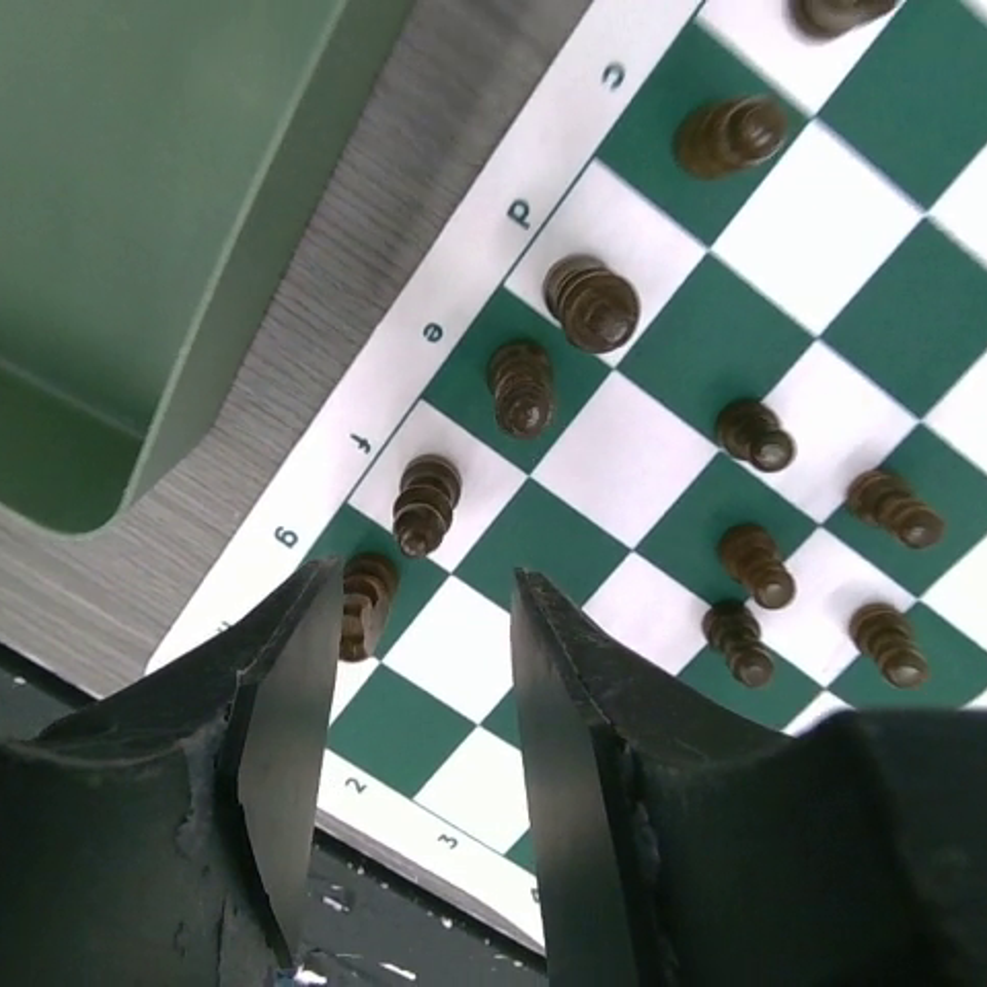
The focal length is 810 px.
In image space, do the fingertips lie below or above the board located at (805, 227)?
Below
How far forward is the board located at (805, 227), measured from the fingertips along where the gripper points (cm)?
9.4cm
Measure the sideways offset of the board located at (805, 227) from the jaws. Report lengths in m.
Right by 0.092m
